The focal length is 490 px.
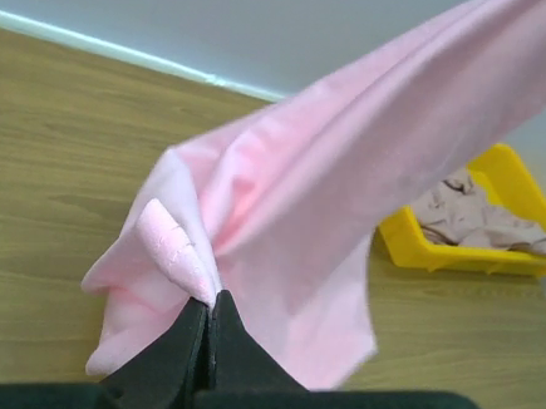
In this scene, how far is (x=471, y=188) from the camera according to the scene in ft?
2.777

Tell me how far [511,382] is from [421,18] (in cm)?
49.5

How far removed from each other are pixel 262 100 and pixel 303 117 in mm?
535

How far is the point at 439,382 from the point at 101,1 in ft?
1.942

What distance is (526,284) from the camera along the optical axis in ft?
2.565

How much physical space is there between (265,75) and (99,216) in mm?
367

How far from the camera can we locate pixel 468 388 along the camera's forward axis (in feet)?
1.886

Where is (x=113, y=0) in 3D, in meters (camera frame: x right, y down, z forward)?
(-0.190, -0.242, 0.587)

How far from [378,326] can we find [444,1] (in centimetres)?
44.5

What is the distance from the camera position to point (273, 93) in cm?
74.6

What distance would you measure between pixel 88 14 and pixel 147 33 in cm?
7.4

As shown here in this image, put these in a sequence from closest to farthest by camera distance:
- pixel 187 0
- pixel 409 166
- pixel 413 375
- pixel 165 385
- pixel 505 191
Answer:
pixel 165 385, pixel 409 166, pixel 413 375, pixel 187 0, pixel 505 191

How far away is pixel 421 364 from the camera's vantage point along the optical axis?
0.558 metres

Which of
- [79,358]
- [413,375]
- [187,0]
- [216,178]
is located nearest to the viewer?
[216,178]

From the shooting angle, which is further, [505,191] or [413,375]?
[505,191]

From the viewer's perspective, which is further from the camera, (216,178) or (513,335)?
(513,335)

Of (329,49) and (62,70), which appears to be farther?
(329,49)

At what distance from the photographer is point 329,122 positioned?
19.9 cm

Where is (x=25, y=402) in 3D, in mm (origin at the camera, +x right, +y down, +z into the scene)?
(-17, 13, 31)

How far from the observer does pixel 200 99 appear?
25.47 inches

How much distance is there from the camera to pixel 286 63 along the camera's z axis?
2.354ft

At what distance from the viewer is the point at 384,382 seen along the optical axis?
514mm

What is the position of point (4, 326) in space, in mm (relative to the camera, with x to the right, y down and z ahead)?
(-205, 93, 352)
